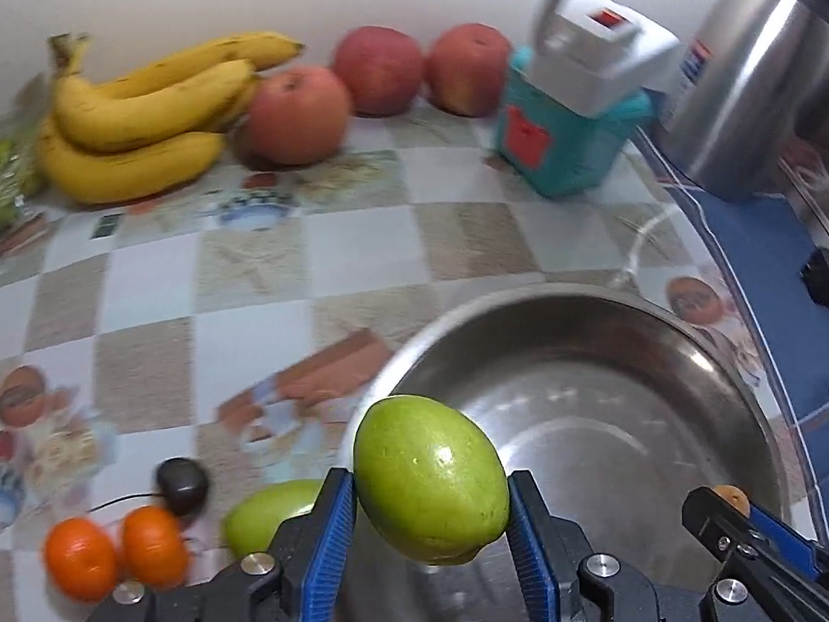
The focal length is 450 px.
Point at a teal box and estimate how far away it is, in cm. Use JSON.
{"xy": [569, 141], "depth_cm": 23.9}
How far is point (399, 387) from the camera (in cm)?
18.5
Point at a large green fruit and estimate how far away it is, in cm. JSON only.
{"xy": [428, 498], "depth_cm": 10.1}
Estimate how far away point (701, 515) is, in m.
0.142
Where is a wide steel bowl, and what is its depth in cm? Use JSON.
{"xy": [606, 388], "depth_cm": 22.6}
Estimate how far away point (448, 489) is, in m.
0.102
